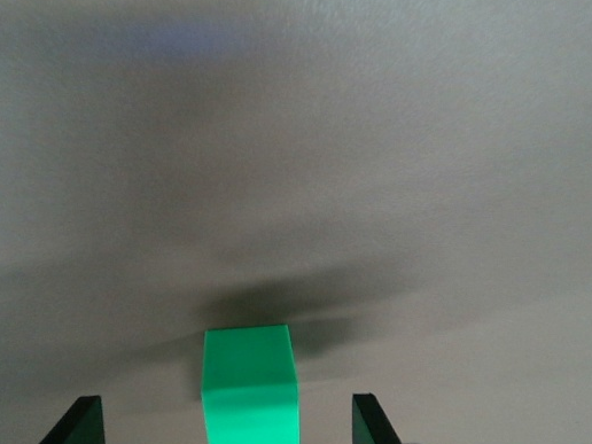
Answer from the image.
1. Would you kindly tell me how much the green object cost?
Sorry, the photo can't show that.
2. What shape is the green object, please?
A block, roughly a cube.
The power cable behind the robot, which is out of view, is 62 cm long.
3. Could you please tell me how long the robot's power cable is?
It is 62 cm long.
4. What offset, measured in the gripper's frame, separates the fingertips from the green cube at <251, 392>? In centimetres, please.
right 0.9 centimetres, up 0.6 centimetres, back 0.5 centimetres
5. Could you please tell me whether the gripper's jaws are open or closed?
The gripper's jaws are open, with a gap between them.
